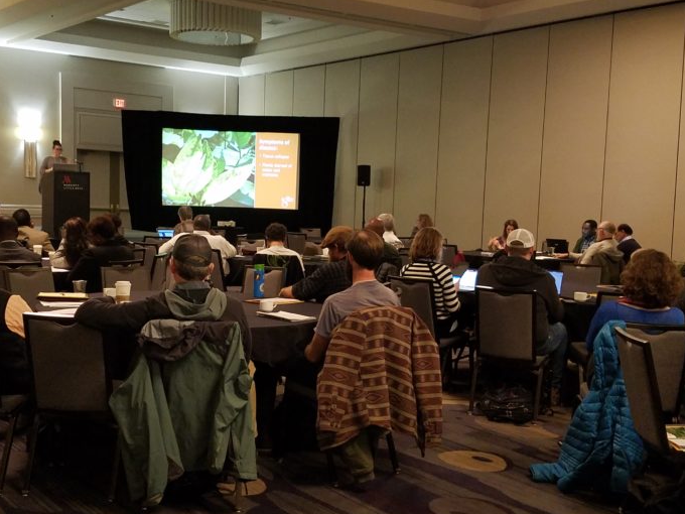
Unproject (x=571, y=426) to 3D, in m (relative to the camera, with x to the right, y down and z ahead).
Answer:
(1.16, 0.86, 4.30)

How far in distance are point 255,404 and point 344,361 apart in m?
0.65

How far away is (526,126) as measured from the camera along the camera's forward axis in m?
13.3

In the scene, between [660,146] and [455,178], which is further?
[455,178]

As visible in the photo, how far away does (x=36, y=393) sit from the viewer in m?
3.81

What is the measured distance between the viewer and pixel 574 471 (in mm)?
4244

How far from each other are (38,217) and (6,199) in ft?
2.33

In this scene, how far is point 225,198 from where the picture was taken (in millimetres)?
16642

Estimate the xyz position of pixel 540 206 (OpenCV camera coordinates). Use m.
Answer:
(3.04, -0.78, 13.11)

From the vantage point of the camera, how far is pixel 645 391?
11.4 feet

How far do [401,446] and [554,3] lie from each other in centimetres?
840

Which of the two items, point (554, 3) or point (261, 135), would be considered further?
point (261, 135)

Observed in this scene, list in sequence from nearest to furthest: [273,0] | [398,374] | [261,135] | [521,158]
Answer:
[398,374]
[273,0]
[521,158]
[261,135]

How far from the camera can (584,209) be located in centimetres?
1251

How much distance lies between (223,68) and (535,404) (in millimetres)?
13280

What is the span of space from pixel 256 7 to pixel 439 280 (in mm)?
6720

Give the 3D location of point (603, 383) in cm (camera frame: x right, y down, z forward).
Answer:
(123, 60, 404)

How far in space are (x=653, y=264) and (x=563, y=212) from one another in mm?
8598

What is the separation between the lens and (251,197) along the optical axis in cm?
1671

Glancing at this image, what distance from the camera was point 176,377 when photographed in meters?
3.67

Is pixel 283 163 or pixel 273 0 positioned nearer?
pixel 273 0

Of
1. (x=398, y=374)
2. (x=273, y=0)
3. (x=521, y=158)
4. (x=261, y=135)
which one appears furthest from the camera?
(x=261, y=135)

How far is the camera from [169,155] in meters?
16.2
